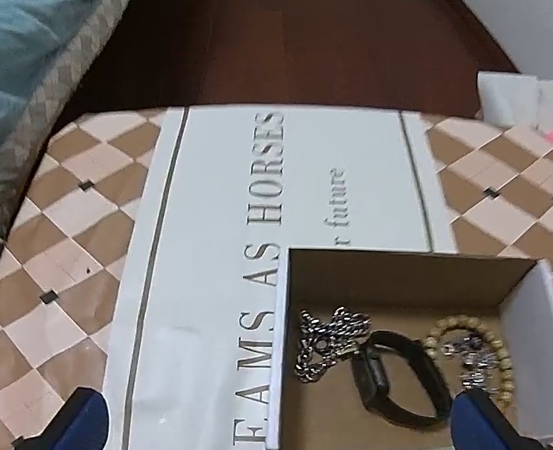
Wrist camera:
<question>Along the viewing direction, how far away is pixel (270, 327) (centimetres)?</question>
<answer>30.6 centimetres.</answer>
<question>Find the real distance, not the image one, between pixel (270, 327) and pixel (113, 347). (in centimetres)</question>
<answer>11.7 centimetres.</answer>
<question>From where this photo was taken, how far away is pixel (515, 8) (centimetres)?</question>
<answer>113.5 centimetres.</answer>
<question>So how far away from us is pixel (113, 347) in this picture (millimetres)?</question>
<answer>294 millimetres.</answer>
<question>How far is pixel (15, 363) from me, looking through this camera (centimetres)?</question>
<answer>28.3 centimetres.</answer>
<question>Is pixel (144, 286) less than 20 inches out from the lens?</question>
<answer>Yes.</answer>
